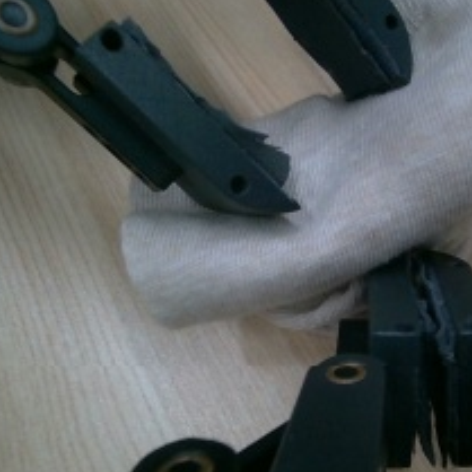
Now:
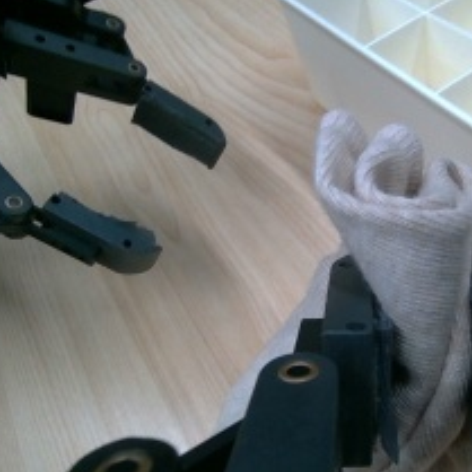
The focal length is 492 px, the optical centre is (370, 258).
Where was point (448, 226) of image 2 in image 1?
moved
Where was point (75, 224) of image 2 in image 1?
moved
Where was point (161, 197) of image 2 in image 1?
out of view
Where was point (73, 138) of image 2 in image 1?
out of view
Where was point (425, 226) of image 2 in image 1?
moved
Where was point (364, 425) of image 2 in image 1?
on the gripper
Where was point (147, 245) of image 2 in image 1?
moved
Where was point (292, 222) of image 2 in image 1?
out of view
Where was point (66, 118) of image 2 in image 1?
out of view
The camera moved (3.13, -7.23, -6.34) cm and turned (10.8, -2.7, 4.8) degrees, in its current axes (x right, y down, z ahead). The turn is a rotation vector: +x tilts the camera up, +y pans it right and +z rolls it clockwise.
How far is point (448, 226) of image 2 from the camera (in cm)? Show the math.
Same point in image 1: it moved, so can't triangulate
Depth by eye ~ 7.3 cm
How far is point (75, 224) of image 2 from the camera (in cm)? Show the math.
Same point in image 1: it moved, so can't triangulate
Depth by eye ~ 16.9 cm
